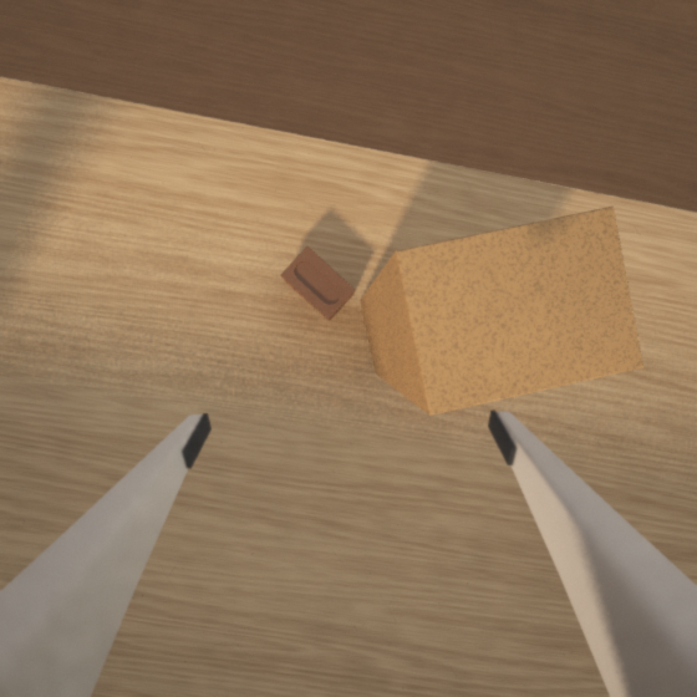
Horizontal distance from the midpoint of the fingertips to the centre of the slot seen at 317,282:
9 cm
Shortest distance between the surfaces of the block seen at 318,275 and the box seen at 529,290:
1 cm
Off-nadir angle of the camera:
3 degrees
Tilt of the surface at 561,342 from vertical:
90 degrees
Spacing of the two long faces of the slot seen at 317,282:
2 cm
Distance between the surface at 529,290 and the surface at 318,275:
23 cm
